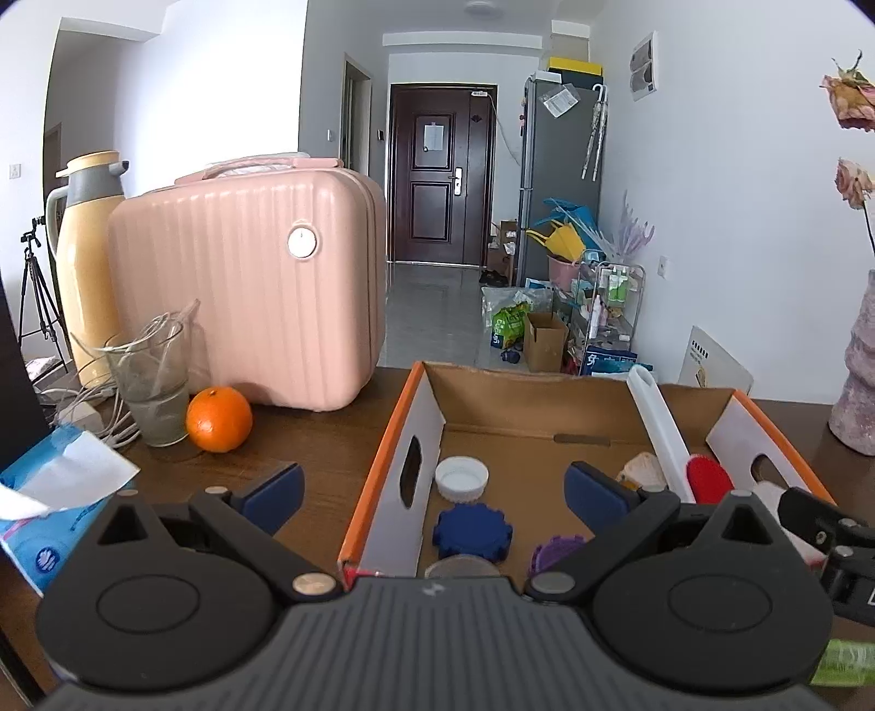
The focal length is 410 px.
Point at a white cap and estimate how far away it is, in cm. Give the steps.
Position in the image: (462, 477)
Opposite edges: (434, 479), (488, 479)
Size in pixels = 488 − 434 = 54 px
Real size ≈ 4.2 cm
Distance from the camera = focal length × real size ÷ size in pixels = 410 × 4.2 ÷ 54 = 31.9 cm
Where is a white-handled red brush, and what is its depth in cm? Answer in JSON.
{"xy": [661, 432], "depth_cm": 28.4}
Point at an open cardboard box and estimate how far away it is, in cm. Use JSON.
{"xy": [542, 415], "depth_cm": 37.4}
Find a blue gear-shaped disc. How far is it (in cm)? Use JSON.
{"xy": [471, 532], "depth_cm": 25.5}
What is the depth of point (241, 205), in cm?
30.4
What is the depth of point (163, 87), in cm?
202.6
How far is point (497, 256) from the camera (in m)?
4.053
